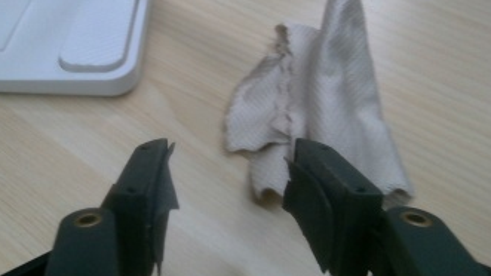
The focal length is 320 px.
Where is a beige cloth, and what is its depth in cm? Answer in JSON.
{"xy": [307, 94], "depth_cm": 19.6}
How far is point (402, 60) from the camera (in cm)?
24.1
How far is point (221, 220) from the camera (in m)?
0.161
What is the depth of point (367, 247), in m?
0.072
